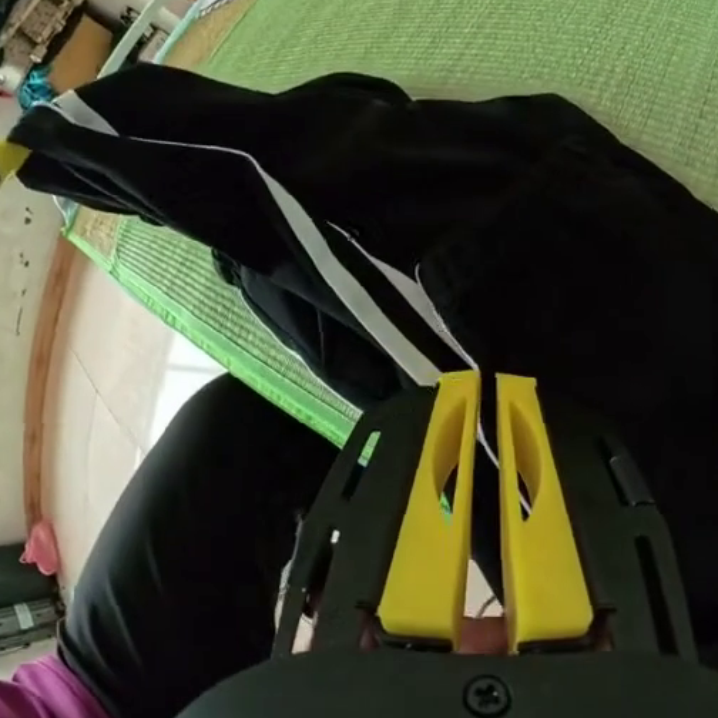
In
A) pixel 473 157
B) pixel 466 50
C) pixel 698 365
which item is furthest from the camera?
pixel 466 50

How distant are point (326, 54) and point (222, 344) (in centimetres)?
32.6

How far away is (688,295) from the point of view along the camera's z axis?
15.5 cm

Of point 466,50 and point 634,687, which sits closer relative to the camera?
point 634,687

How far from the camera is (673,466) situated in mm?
146

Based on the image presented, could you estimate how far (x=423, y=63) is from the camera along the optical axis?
30.7cm

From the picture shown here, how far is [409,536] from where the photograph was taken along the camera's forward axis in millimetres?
71

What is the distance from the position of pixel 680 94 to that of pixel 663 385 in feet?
0.703

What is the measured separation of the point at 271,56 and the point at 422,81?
275 mm

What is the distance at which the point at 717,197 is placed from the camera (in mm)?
164

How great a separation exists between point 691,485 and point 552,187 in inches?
6.94

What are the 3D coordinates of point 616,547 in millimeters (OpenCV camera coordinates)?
(45, 35, 57)

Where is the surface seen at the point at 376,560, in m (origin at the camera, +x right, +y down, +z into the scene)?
(0.002, 0.036, 0.068)

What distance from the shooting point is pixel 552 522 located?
6.6 centimetres

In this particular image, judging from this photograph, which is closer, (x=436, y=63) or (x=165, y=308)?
(x=436, y=63)

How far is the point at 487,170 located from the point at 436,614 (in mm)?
223

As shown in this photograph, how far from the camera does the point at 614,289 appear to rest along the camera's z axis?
0.565ft

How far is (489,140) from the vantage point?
21.8cm

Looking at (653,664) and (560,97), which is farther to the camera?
(560,97)

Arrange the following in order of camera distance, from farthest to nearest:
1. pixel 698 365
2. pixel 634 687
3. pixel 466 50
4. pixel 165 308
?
pixel 165 308 > pixel 466 50 > pixel 698 365 > pixel 634 687

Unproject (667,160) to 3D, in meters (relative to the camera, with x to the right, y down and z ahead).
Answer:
(0.182, -0.134, 0.185)

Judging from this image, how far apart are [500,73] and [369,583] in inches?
13.66

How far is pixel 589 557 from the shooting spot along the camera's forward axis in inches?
2.26
